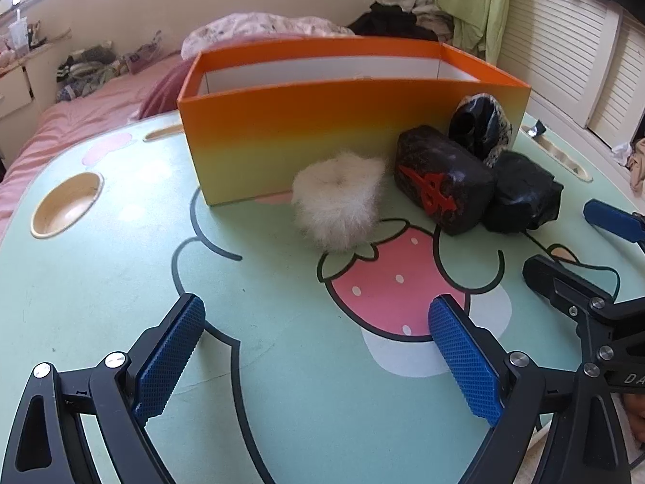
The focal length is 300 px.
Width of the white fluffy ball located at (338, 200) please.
4.2 cm
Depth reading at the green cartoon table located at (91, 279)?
13.0 cm
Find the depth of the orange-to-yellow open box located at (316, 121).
14.6 cm
